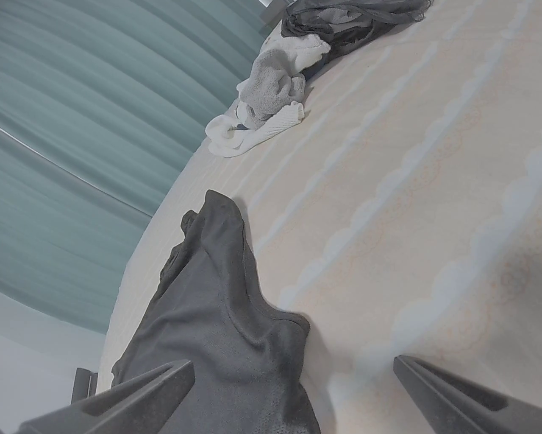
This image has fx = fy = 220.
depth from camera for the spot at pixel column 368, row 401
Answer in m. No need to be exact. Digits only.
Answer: 0.08
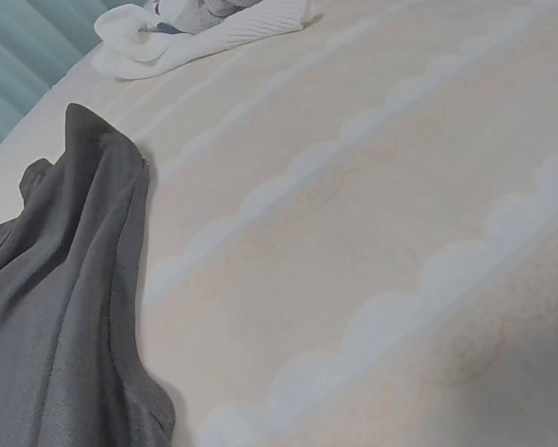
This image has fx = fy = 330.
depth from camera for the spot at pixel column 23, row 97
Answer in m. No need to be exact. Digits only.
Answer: 1.18
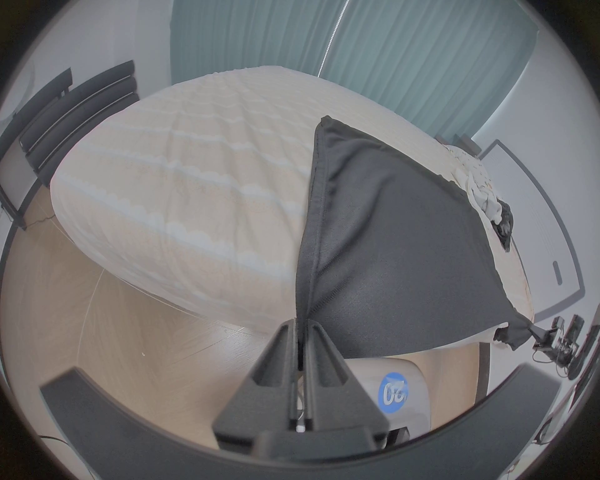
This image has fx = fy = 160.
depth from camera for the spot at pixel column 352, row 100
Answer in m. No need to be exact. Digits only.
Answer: 0.63
